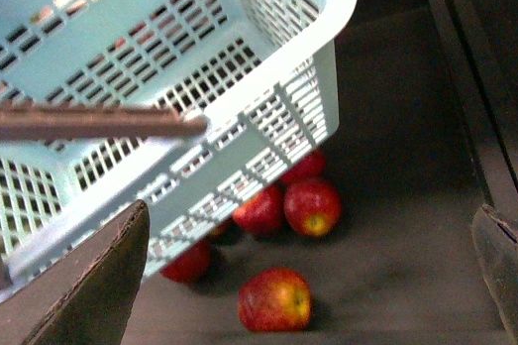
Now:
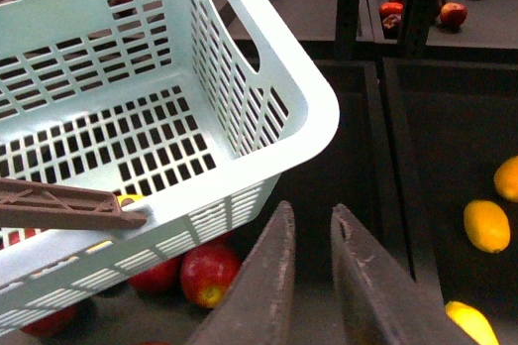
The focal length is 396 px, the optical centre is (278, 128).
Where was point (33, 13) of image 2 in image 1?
[101, 12]
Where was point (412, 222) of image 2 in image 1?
[500, 112]
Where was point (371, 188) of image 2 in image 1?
[453, 93]
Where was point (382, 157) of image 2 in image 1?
[457, 58]
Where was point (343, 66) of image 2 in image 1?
out of view
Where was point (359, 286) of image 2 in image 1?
on the gripper
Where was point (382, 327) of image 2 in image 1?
on the gripper
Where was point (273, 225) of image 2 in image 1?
on the gripper
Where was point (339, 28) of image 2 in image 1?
out of view
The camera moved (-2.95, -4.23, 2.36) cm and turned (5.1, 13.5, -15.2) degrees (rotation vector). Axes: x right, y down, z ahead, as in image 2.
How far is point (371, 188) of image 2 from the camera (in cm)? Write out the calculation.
In image 1: (453, 93)
Lens distortion: small
With the camera's turn undone = (453, 93) rotated by (-5.1, -13.5, 15.2) degrees = (350, 161)
Parallax in y = 161 - 188 = -27 px
Pixels from centre = 161 - 128 = 33 px
Depth = (focal length * move down - pixels from centre * move ahead) / parallax = (396 * (-4.23) - 33 * 2.36) / (-27) = (-1675.08 - 77.88) / (-27) = -1752.96 / (-27) = 64.9 cm
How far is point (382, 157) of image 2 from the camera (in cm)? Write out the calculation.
In image 1: (457, 58)
Lens distortion: small
With the camera's turn undone = (457, 58) rotated by (-5.1, -13.5, 15.2) degrees = (360, 131)
Parallax in y = 131 - 157 = -26 px
Pixels from centre = 131 - 128 = 3 px
Depth = (focal length * move down - pixels from centre * move ahead) / parallax = (396 * (-4.23) - 3 * 2.36) / (-26) = (-1675.08 - 7.08) / (-26) = -1682.16 / (-26) = 64.7 cm
